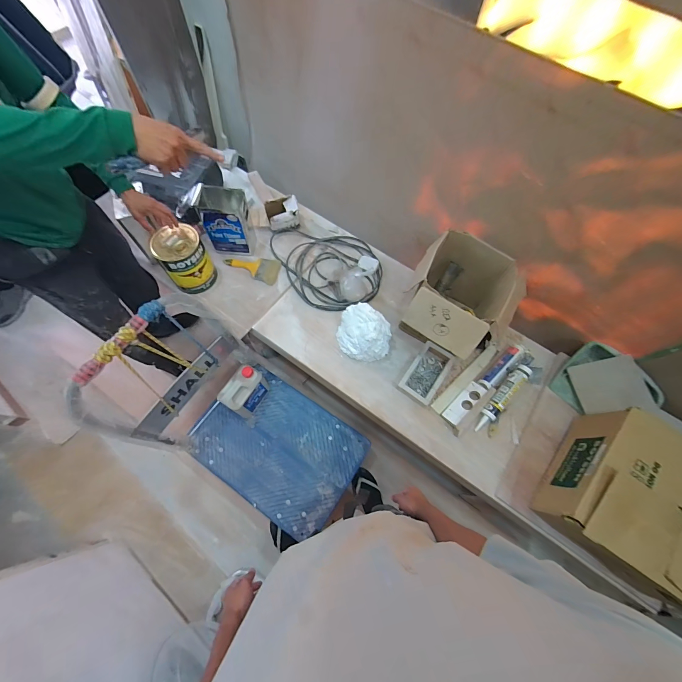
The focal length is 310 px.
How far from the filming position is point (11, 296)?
159.4 cm

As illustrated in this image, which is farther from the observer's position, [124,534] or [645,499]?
[124,534]

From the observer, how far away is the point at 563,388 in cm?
110.7

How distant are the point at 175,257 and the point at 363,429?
1087 millimetres

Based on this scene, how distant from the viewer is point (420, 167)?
3.508 feet

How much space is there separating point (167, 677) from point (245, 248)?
4.349 feet

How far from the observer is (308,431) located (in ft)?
4.49

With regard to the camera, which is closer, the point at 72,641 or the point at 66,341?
the point at 72,641

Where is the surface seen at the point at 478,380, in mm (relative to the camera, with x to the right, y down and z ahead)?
(494, 141, 1109)

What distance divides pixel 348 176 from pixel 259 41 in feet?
1.70

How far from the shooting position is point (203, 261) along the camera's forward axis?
1.08m

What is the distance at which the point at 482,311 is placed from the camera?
1133 millimetres

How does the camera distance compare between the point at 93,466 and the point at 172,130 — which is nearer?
the point at 172,130

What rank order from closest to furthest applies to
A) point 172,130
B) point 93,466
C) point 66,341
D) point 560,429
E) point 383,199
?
point 172,130 < point 560,429 < point 383,199 < point 93,466 < point 66,341

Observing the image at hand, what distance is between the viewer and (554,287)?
1.24 metres

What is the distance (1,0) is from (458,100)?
1.51 meters

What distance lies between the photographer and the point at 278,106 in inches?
47.74

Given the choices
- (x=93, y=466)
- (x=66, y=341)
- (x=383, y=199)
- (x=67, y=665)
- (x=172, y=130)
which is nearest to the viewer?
(x=172, y=130)

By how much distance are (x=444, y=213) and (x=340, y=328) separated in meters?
0.56

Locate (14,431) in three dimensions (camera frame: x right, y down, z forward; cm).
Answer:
(-149.2, 41.5, 141.3)

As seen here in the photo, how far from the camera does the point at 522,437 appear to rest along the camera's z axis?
3.441 ft

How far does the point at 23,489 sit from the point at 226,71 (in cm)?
203.7

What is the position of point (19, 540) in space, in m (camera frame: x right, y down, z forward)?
(-1.417, 0.878, 1.361)
